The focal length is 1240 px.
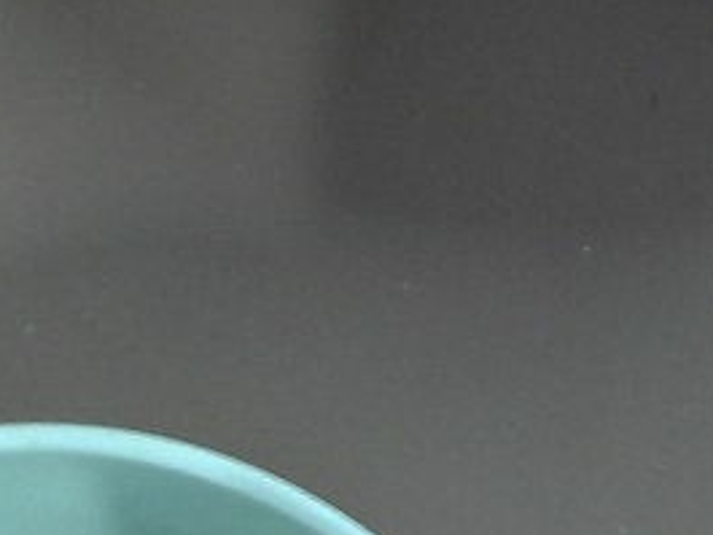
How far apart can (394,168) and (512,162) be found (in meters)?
0.019

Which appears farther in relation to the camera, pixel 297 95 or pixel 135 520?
pixel 297 95

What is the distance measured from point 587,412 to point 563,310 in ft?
0.054

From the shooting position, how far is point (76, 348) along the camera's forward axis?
20.1cm

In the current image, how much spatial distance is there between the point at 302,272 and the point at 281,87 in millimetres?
30

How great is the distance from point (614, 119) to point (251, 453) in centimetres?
7.8

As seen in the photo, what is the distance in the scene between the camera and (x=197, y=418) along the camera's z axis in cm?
19.8

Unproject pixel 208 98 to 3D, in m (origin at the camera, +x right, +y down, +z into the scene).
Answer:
(-0.023, -0.027, 0.201)

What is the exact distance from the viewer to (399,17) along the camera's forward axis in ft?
0.651

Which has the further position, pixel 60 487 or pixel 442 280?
pixel 442 280

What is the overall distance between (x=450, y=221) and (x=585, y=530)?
53mm

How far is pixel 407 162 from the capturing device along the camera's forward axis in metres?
0.197

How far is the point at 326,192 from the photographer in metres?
0.198

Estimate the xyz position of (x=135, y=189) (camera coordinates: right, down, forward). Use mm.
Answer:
(-34, -12, 201)

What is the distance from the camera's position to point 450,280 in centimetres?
19.5

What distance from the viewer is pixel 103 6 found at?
0.203 metres

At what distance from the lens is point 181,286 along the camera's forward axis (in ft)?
0.655

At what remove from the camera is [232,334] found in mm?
198

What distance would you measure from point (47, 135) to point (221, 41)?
31 millimetres

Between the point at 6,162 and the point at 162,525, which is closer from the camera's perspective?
the point at 162,525

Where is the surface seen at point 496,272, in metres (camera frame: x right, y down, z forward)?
(0.022, 0.001, 0.195)
